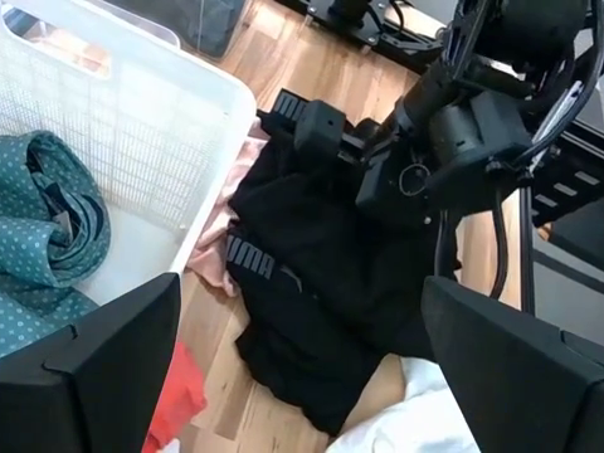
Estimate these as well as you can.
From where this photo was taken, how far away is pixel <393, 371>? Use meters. 0.455 meters
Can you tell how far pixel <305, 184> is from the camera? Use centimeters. 44.8 centimeters
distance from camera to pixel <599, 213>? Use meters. 2.302 meters
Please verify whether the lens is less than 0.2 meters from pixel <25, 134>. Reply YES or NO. NO
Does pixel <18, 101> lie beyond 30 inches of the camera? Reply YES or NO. NO
